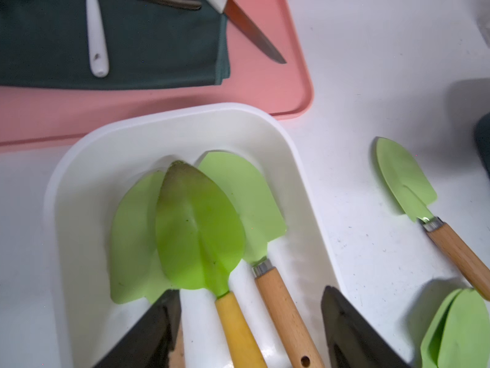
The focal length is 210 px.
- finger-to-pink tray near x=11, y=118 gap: 9.6 inches
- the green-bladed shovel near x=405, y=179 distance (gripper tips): 10.1 inches
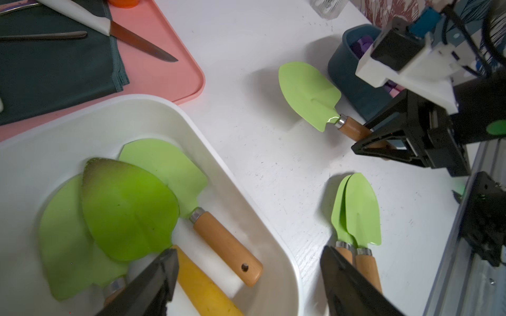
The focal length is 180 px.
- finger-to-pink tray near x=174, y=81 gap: 9.8 inches
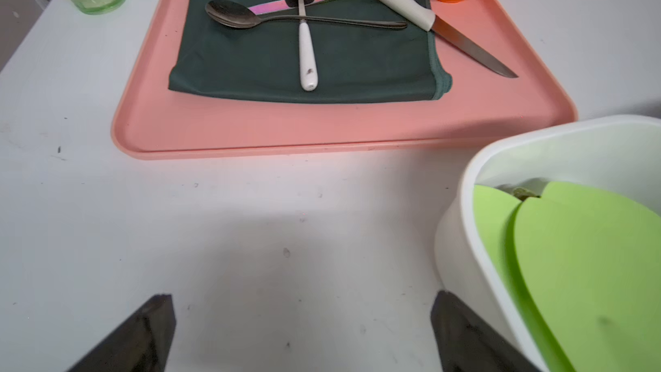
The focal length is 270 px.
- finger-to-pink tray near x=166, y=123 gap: 7.6 inches
